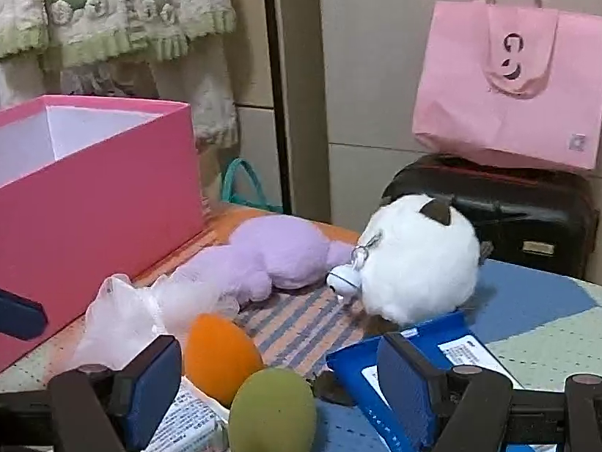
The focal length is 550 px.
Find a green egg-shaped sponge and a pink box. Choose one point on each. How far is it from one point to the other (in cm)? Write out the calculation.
Green egg-shaped sponge: pixel (271, 414), depth ≈ 22.6 cm
Pink box: pixel (51, 196), depth ≈ 31.9 cm
Offset across the image ≈ 16.9 cm
Depth offset = 31.9 − 22.6 = 9.3 cm
Straight-line distance = √(offset across the image² + depth offset²) = √(16.9² + 9.3²) = 19.3 cm
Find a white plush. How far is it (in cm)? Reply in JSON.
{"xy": [418, 272], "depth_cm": 29.3}
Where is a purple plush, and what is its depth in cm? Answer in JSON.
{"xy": [284, 252], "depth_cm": 36.3}
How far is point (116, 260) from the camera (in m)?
0.381
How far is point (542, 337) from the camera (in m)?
0.300
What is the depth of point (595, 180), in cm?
88.6
